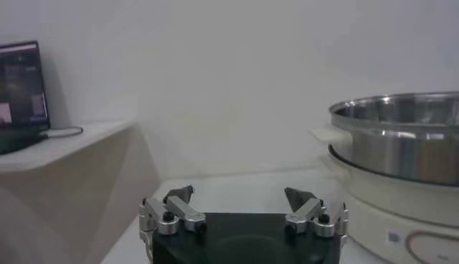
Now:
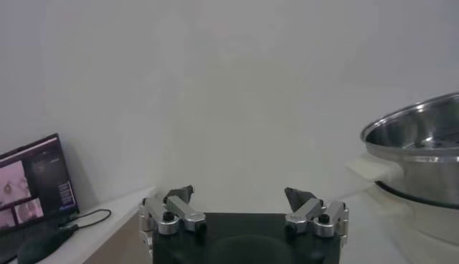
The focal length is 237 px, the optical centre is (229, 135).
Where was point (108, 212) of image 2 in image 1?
[80, 130]
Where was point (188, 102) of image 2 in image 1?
[181, 44]
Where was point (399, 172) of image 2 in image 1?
[349, 141]
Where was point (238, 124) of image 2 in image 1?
[224, 78]
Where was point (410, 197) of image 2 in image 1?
[352, 163]
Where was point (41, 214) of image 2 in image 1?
[10, 121]
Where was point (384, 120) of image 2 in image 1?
[354, 103]
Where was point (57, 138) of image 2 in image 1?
[36, 46]
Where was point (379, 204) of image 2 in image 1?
[326, 167]
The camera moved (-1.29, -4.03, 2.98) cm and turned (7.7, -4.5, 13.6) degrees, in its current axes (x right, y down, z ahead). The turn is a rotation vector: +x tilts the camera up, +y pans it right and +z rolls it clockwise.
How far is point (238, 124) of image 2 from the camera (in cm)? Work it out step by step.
Same point in image 1: (224, 78)
Lens distortion: small
With the camera's turn undone = (224, 78) rotated by (-7.7, 4.5, -13.6) degrees = (233, 111)
Disparity in y = 111 − 124 = -13 px
Pixels from centre = 111 − 135 = -24 px
Depth = (focal length × move down − pixels from centre × move ahead) / disparity = (237 × (-4.03) − (-24) × 2.98) / (-13) = (-955.11 − (-71.52)) / (-13) = -883.59 / (-13) = 68.0 cm
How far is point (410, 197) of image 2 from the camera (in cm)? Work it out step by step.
Same point in image 1: (352, 163)
Lens distortion: small
With the camera's turn undone = (352, 163) rotated by (-7.7, 4.5, -13.6) degrees = (386, 163)
Disparity in y = 163 − 197 = -34 px
Pixels from centre = 163 − 135 = 28 px
Depth = (focal length × move down − pixels from centre × move ahead) / disparity = (237 × (-4.03) − 28 × 2.98) / (-34) = (-955.11 − 83.44) / (-34) = -1038.55 / (-34) = 30.5 cm
